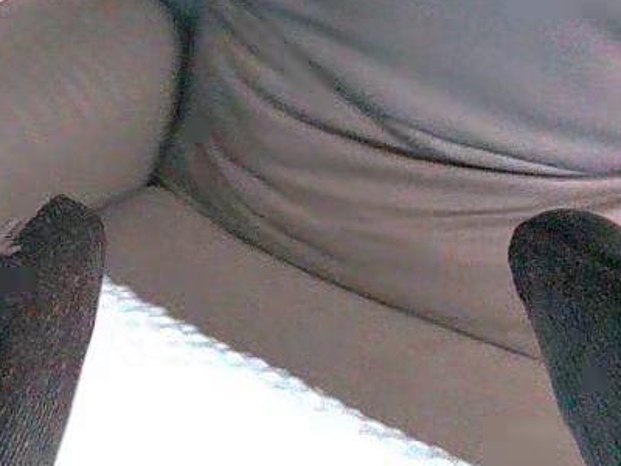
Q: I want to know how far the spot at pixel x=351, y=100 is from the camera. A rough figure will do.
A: Looks like 20 inches.
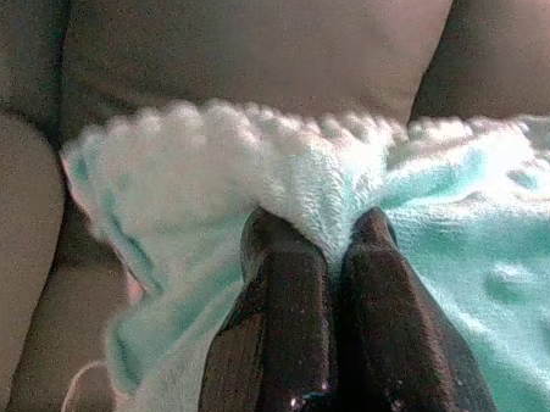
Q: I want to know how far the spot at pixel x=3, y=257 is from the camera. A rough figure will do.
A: Looks like 18 inches.
